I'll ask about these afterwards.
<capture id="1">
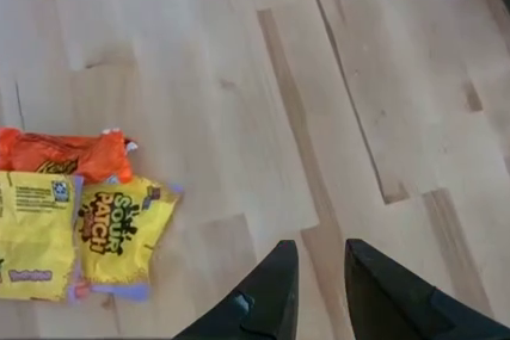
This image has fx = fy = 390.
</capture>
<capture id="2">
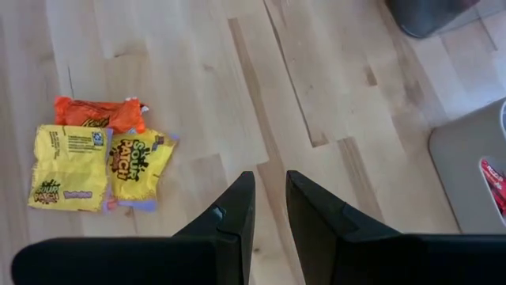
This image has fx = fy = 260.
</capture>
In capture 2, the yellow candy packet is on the left.
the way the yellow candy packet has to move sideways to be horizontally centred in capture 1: right.
